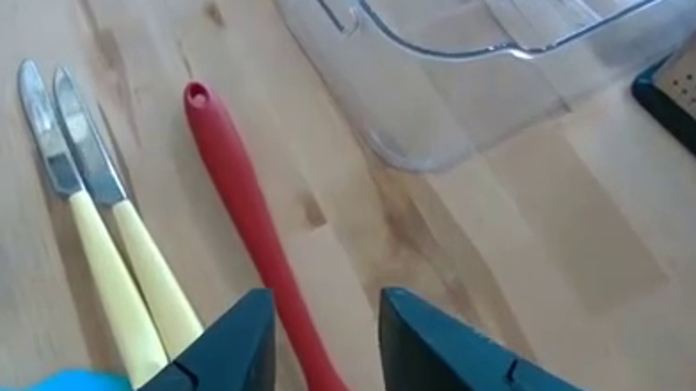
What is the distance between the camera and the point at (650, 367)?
0.265 meters
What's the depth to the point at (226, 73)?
0.329 meters
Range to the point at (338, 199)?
0.297 meters
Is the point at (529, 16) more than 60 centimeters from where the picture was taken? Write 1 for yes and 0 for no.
0
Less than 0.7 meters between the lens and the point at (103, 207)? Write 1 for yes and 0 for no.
1
